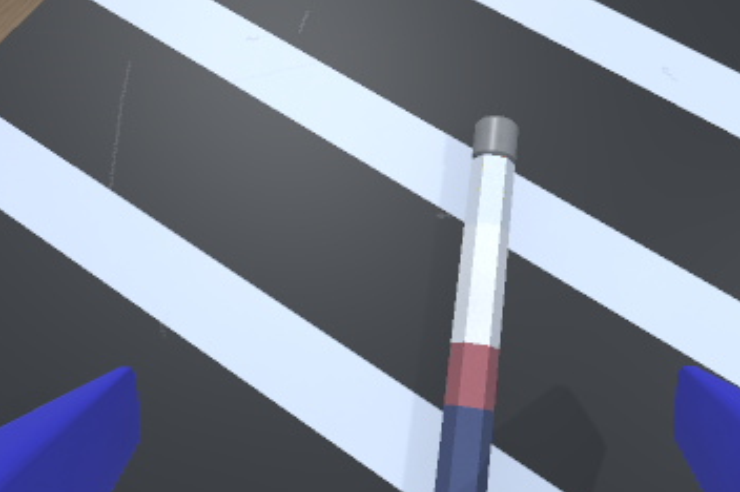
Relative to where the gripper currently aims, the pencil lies 0.014 meters to the right and 0.005 meters up.
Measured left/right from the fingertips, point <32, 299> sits 0.088 meters to the left.
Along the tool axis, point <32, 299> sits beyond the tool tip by 0.028 meters.
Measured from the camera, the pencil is 0.137 meters away.
